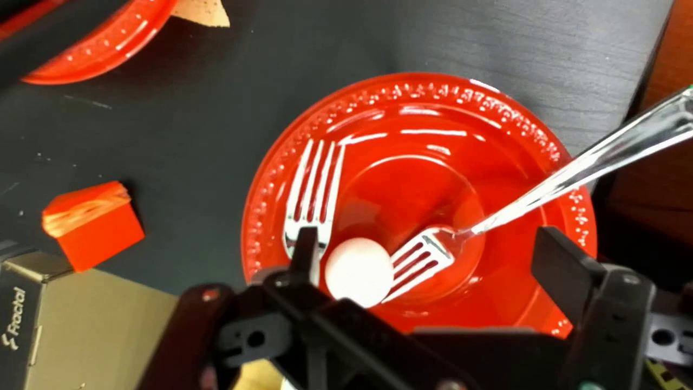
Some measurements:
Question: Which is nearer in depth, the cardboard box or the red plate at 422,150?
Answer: The red plate

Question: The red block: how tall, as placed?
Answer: Around 4.4 cm

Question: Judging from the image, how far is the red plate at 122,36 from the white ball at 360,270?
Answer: Around 16.9 cm

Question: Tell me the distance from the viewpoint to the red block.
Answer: Around 23.2 cm

